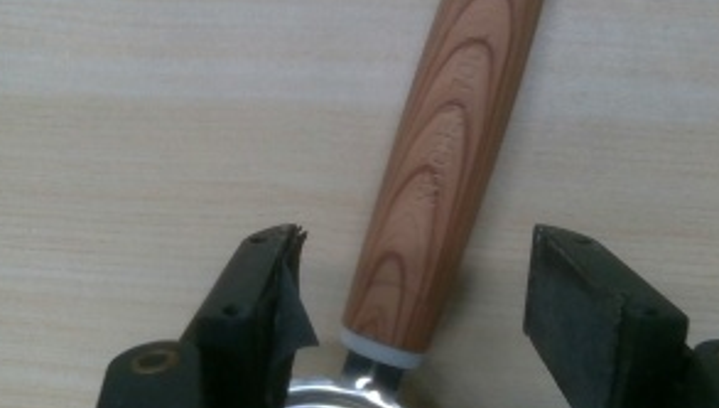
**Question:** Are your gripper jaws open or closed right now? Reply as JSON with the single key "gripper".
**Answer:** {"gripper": "open"}

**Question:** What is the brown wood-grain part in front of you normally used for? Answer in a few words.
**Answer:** Holding the utensil by hand

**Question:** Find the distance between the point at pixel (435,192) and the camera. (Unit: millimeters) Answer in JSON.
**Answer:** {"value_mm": 126}

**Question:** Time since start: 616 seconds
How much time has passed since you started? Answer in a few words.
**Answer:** 616 seconds

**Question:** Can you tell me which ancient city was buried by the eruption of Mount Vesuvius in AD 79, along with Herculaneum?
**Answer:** Pompeii was buried by that eruption.

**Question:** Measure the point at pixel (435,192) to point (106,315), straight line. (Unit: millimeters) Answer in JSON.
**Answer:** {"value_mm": 104}

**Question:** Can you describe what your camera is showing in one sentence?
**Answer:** A utensil with a brown wood-grain handle and a shiny metal end lies on a pale wood-grain surface, between my two black gripper jaws.

